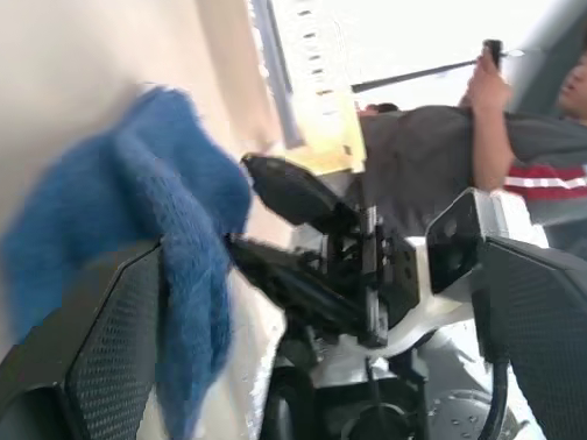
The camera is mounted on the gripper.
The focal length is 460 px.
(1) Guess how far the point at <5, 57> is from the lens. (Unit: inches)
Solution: 4.9 inches
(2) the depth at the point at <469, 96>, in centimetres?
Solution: 103.9 centimetres
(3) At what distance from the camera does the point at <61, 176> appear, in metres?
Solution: 0.122 metres
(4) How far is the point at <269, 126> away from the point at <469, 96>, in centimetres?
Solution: 66.5 centimetres
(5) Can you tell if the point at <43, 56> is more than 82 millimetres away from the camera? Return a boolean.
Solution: True
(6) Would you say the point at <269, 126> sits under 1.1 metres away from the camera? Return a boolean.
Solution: True
